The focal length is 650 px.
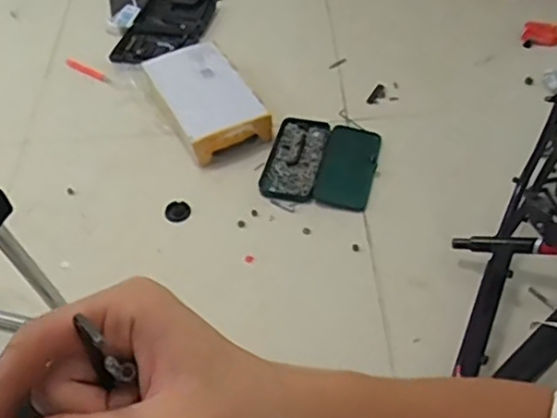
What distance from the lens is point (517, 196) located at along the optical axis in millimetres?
1415

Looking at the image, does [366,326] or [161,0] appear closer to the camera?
[366,326]

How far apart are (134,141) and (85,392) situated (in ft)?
4.486

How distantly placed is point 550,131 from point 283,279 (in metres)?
0.717

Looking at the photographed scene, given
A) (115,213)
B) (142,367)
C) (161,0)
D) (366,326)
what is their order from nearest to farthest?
(142,367)
(366,326)
(115,213)
(161,0)

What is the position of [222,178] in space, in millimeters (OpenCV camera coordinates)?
(-129, -69, 1485)

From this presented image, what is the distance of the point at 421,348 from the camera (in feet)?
3.838

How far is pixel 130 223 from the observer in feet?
4.591

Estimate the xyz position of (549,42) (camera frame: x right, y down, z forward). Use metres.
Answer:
(0.762, -0.469, 1.800)

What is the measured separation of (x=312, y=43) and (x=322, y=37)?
1.67 inches

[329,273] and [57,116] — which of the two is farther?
[57,116]

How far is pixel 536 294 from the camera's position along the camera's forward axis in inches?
49.07

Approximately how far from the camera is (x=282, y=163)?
59.26 inches

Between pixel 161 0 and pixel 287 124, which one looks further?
pixel 161 0

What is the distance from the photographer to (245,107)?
158.7 centimetres

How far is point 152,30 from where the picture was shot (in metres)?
1.848

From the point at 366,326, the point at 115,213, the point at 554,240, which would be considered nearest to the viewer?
the point at 554,240

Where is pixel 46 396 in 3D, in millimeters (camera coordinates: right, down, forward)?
(-90, 72, 252)

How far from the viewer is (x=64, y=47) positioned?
184.7cm

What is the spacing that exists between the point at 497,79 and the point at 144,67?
0.927 meters

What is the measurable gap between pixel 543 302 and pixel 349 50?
103.7cm

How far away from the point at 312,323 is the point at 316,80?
672 millimetres

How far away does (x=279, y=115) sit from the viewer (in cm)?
171.2
